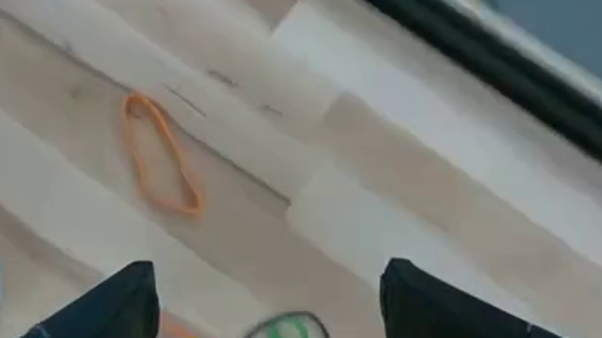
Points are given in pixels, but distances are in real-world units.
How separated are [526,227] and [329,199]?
0.382 feet

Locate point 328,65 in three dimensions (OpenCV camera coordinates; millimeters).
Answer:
(15, -62, 322)

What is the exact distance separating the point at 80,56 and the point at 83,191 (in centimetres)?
8.2

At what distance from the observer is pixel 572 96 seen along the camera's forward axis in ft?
1.066

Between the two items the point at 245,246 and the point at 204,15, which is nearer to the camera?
the point at 245,246

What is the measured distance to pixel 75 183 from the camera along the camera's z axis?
28.6 centimetres

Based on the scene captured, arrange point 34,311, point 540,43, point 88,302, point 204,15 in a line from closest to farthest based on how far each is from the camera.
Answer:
point 88,302, point 34,311, point 204,15, point 540,43

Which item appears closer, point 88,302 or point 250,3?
point 88,302

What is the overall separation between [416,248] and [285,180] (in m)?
0.086

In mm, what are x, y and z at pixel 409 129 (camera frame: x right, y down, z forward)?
(63, -23, 322)

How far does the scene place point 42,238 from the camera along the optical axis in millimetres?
278

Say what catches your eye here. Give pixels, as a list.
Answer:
- single orange band [161,154]

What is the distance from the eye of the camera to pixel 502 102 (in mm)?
334

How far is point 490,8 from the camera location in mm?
347

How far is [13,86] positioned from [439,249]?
268mm

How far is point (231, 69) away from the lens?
313 mm

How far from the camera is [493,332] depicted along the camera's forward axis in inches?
3.02

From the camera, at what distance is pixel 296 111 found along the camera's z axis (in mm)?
314
